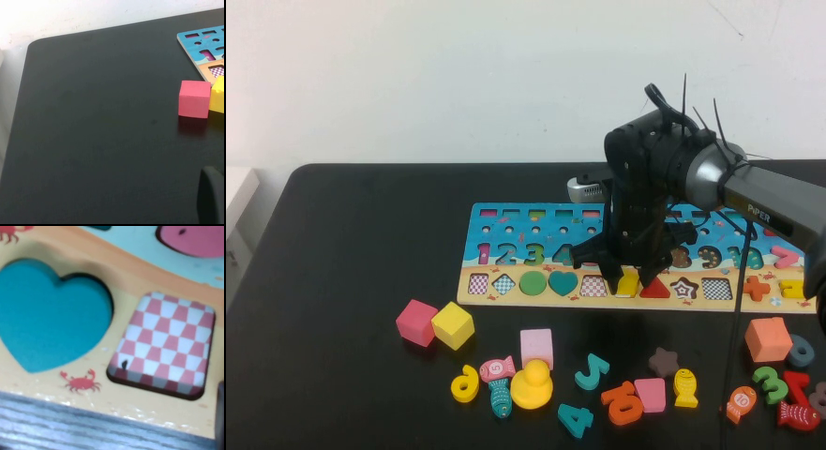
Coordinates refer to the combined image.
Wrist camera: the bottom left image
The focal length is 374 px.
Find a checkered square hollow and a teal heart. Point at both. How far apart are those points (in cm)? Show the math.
Checkered square hollow: at (164, 345), depth: about 10.2 cm
Teal heart: at (46, 313), depth: about 8.9 cm
Offset across the image: about 3.0 cm
Depth offset = 10.2 - 8.9 = 1.3 cm
Distance = sqrt(offset across the image^2 + depth offset^2) = sqrt(3.0^2 + 1.3^2) = 3.3 cm
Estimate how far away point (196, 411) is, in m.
0.105
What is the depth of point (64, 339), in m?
0.092
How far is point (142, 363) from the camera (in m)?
0.103
